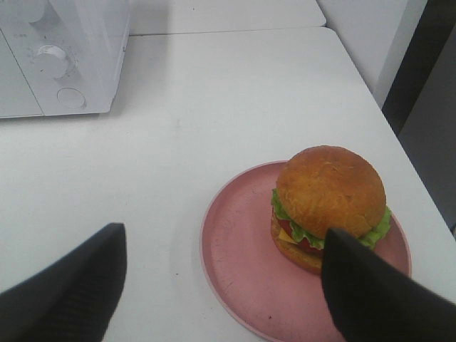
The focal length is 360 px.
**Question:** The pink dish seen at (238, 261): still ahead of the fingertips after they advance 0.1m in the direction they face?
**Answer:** Yes

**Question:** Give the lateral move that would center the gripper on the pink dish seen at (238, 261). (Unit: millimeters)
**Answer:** Right 14mm

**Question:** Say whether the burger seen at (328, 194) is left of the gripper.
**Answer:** No

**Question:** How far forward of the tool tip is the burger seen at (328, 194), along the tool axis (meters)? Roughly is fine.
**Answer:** Approx. 0.18m

